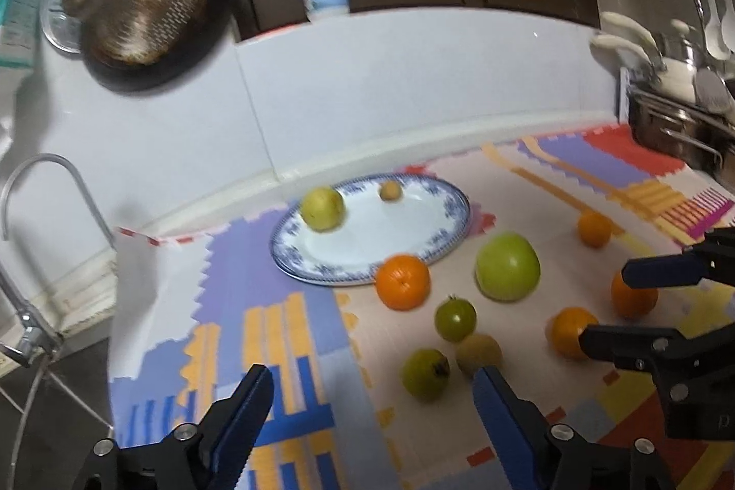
Suppose the pale fruit near <478, 355> slid a tiny bit left within the picture. Would its on-screen distance from the yellow-green fruit near <322, 208> grow?
no

When the yellow-green fruit near <322, 208> is pulled away from the pale fruit near <478, 355>, which side of the yellow-green fruit near <322, 208> goes first, right or left?
left

Towing the pale fruit near <478, 355> and the small brown fruit near <391, 190> away from the lens together, is the small brown fruit near <391, 190> the trailing one?
no

